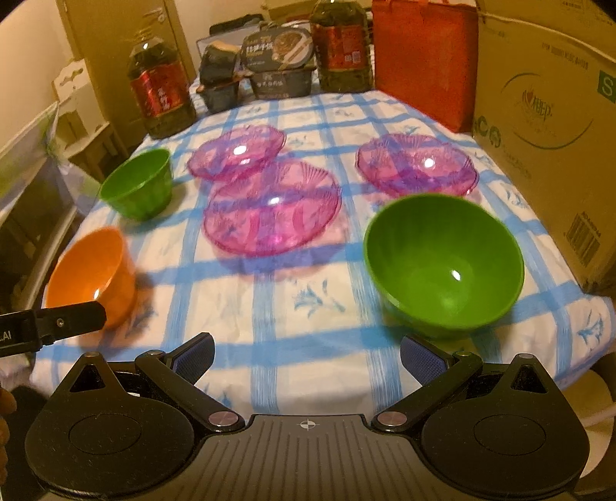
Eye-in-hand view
Which is the more distant of the spot at pixel (155,183) and the orange bowl at (92,273)?
the spot at pixel (155,183)

the depth at the blue-checked cloth at (308,304)?
0.306 metres

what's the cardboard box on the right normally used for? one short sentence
It's used for packing, storing or shipping goods.

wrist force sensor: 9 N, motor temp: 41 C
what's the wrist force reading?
9 N

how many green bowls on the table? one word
Two

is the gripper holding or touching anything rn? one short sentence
No, the gripper is open and isn't holding anything.

